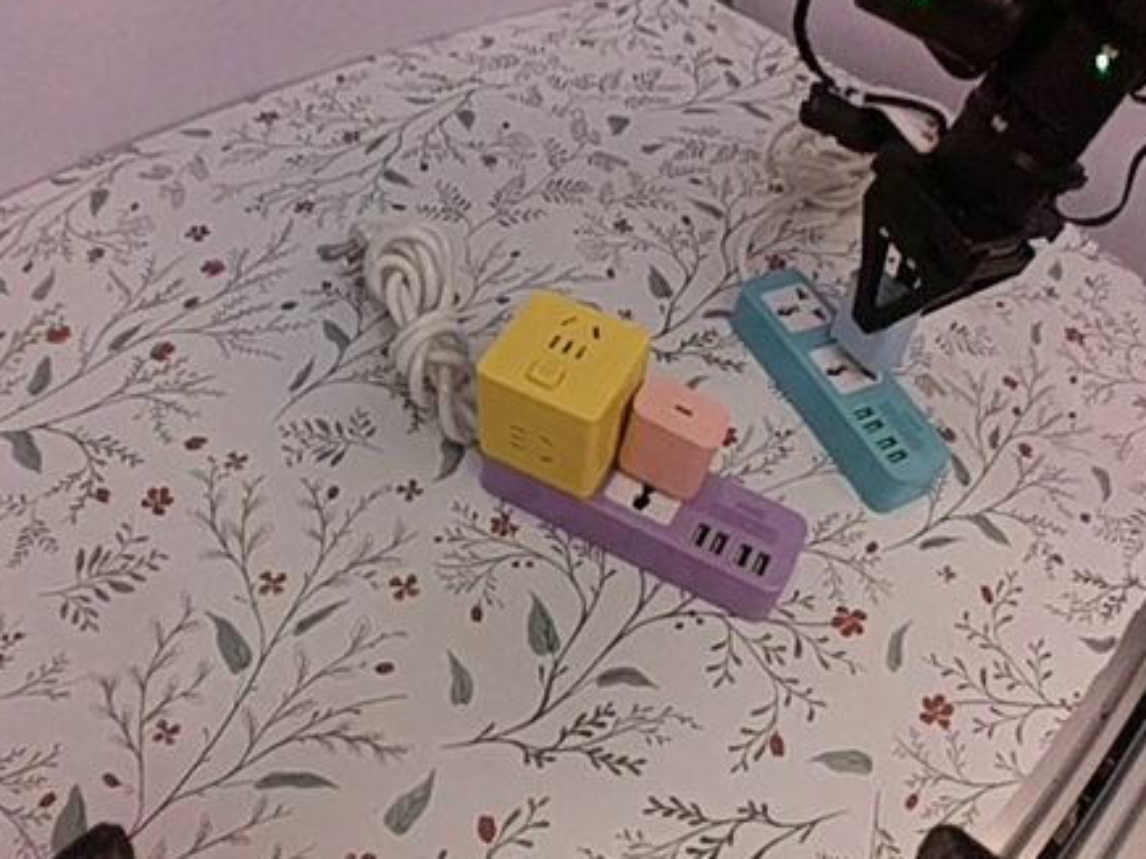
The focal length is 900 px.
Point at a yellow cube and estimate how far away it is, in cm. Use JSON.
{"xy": [563, 369], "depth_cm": 37.7}
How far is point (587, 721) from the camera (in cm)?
37.5
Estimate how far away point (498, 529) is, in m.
0.434
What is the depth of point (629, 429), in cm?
39.9
